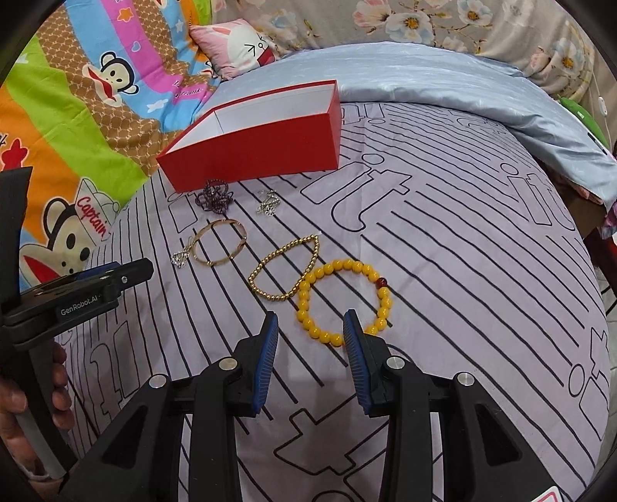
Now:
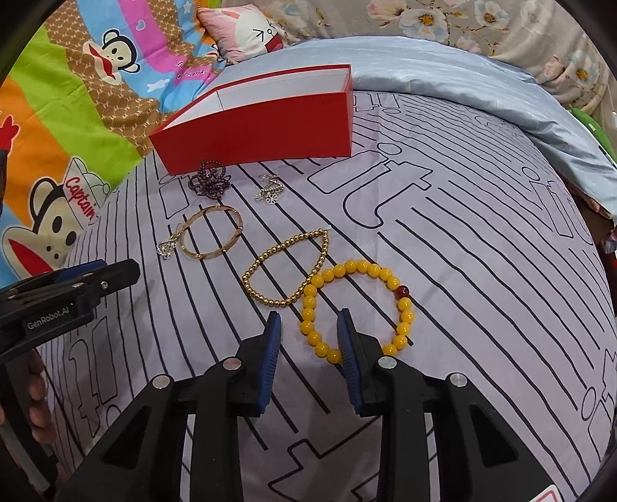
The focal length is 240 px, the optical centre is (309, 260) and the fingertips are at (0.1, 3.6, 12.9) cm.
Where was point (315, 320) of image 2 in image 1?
[309, 309]
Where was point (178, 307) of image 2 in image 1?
[193, 307]
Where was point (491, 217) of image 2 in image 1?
[466, 214]
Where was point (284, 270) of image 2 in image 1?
[283, 271]
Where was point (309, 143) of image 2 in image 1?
[300, 160]
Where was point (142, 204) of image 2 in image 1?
[153, 220]
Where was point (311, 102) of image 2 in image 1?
[300, 123]
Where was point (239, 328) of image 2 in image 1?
[248, 322]
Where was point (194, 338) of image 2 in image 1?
[210, 333]
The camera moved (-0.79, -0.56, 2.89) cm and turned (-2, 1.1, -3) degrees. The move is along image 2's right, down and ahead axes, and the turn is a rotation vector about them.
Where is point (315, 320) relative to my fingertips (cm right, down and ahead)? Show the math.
Match in image 1: (309, 309)
Lens distortion: small
With the camera's turn undone = (309, 309) rotated by (2, -1.1, 3) degrees = (302, 300)
Shift in y = 300 − 320 = -20 px
Pixels from centre = 300 − 260 = 40 px
Depth = (focal length × move down − pixels from centre × move ahead) ÷ shift = (240 × (-0.56) − 40 × 2.89) ÷ (-20) = (-134.4 − 115.6) ÷ (-20) = -250 ÷ (-20) = 12.5 cm
Right of the camera = (x − centre x) × depth ÷ focal length = (315 − 309) × 12.5 ÷ 240 = 0.3 cm
Down from the camera = (y − centre y) × depth ÷ focal length = (320 − 260) × 12.5 ÷ 240 = 3.1 cm
From the fingertips = (right, down, depth) − fingertips = (0.3, 3.1, 12.5) − (0.1, 3.6, 12.9) = (0.2, -0.5, -0.4) cm
Would closing now pinch that exact spot? yes
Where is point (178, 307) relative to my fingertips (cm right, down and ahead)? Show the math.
Match in image 1: (193, 307)
Lens distortion: too large to triangulate
Depth ≈ 14.8 cm
Right of the camera ≈ -9.2 cm
Down from the camera ≈ 3.3 cm
From the fingertips = (right, down, depth) − fingertips = (-9.2, 3.3, 14.8) − (0.1, 3.6, 12.9) = (-9.3, -0.3, 1.9) cm
Would closing now pinch that exact spot? no
